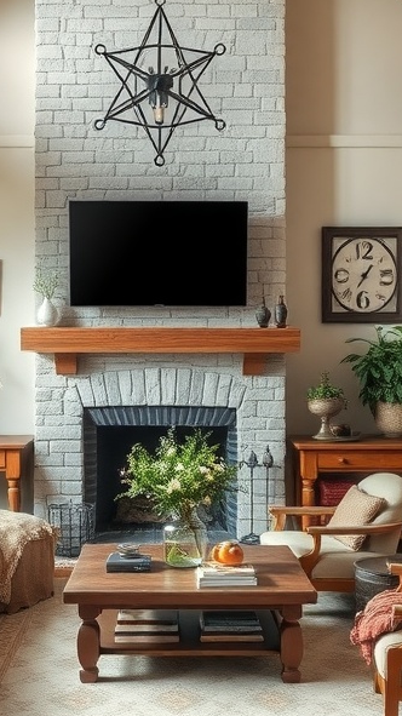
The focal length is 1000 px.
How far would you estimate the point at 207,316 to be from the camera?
21.0 ft

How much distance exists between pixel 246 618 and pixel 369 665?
2.26 feet

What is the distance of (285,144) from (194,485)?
289 cm

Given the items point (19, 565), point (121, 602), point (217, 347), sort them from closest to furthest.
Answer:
point (121, 602) < point (19, 565) < point (217, 347)

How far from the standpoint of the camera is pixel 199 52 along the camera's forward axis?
581 cm

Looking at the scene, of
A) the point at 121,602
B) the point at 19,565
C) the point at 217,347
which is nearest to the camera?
the point at 121,602

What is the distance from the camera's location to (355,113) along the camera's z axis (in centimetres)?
673

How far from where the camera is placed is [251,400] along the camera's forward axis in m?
6.49

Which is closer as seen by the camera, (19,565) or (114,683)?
(114,683)

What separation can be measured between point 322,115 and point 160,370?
205 centimetres

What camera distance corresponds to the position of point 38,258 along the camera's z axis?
249 inches

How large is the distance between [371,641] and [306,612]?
1378mm

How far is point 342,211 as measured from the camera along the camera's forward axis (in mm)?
6777

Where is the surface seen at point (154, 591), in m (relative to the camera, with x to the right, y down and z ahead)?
(-0.19, 0.94, 4.12)

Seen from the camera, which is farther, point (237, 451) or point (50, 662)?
point (237, 451)

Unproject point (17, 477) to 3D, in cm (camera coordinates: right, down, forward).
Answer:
(-113, 73, 618)

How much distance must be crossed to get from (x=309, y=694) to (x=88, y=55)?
4.09 meters

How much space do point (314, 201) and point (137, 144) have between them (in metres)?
1.29

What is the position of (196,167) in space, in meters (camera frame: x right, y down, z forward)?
(-0.03, -1.22, 6.35)

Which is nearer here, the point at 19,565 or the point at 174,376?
the point at 19,565

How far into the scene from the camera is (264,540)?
5437 millimetres

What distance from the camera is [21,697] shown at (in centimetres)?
401

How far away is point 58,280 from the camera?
20.8 ft
